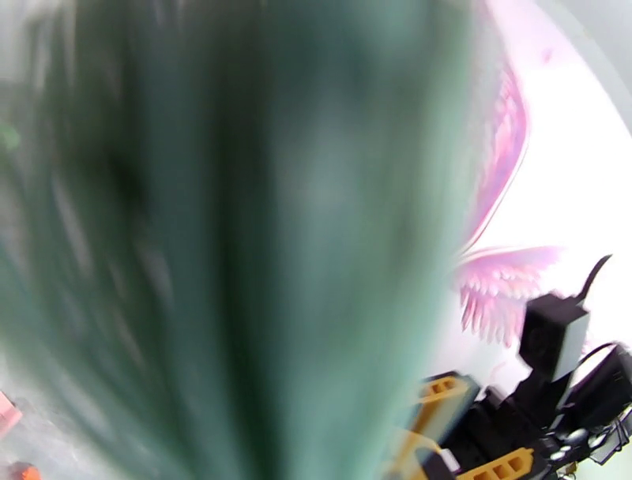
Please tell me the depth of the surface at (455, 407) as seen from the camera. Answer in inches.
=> Roughly 8.0 in.
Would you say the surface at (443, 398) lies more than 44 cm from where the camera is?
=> no
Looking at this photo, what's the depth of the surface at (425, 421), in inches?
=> Maybe 8.0 in.
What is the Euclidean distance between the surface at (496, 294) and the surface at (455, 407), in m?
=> My estimate is 0.492 m.
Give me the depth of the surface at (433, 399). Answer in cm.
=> That's 19.9 cm.
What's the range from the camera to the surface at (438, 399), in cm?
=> It's roughly 19.9 cm from the lens.
